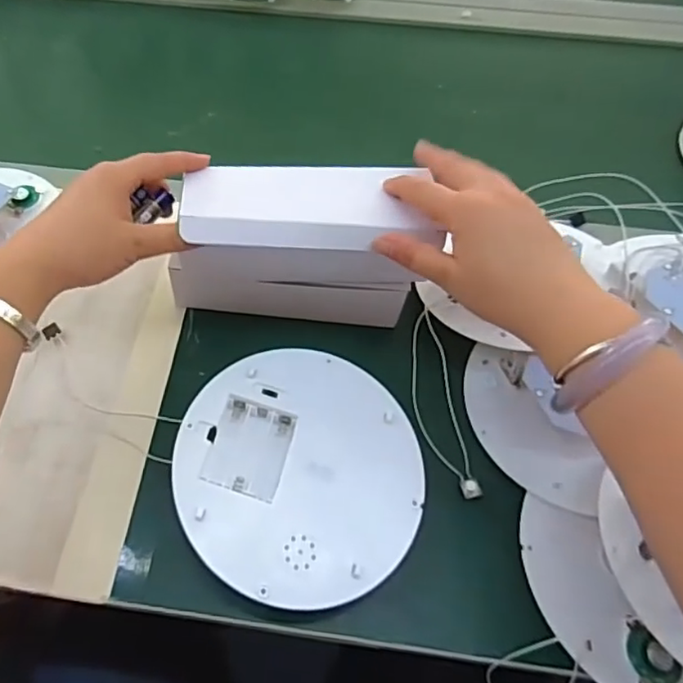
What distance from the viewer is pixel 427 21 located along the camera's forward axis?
27.17 inches

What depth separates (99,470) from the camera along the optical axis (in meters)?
0.392

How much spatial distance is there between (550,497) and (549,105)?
1.465 feet

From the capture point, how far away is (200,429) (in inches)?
15.02

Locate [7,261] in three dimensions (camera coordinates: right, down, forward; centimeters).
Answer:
(-17.3, -4.1, 28.6)

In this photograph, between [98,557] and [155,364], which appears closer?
[98,557]

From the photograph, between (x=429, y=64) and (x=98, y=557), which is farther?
(x=429, y=64)

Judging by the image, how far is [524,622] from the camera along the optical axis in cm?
38.4

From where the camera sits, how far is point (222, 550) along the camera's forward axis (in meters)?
0.352

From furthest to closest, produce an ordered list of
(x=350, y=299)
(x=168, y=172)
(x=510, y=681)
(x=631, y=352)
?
(x=350, y=299)
(x=510, y=681)
(x=168, y=172)
(x=631, y=352)

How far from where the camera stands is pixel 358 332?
47.6 cm

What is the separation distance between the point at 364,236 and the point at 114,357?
204 millimetres

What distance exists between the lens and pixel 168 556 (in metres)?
0.378

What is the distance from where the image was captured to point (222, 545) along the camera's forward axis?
35.3cm

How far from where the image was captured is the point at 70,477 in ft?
1.271

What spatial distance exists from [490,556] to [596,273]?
20.7 cm

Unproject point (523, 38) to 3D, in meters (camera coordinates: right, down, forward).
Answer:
(0.204, -0.345, 0.662)

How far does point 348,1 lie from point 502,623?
2.078 ft

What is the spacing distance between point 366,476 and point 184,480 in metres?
0.112

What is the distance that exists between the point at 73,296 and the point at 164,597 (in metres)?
0.228

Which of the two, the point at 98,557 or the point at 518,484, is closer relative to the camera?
the point at 98,557

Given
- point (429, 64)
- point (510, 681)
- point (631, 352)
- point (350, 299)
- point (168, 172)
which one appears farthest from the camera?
point (429, 64)

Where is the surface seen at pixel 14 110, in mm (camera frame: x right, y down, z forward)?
(-375, -264, 611)
